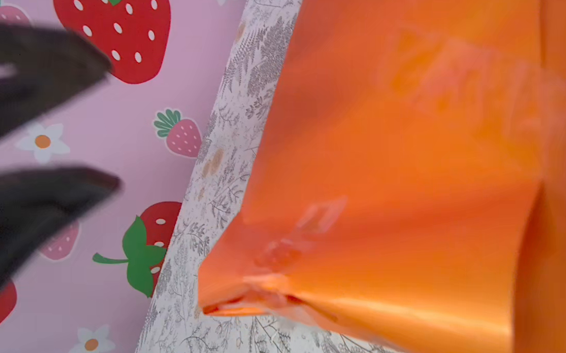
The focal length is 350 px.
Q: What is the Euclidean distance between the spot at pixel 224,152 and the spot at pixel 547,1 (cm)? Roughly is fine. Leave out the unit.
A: 45
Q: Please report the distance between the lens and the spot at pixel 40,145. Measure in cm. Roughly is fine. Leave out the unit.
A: 59
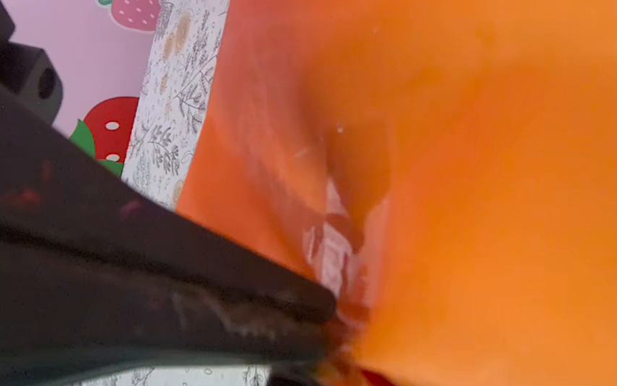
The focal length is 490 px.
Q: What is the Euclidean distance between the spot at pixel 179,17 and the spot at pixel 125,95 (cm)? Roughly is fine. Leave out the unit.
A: 18
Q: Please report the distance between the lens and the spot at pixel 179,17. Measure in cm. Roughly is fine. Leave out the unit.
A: 47
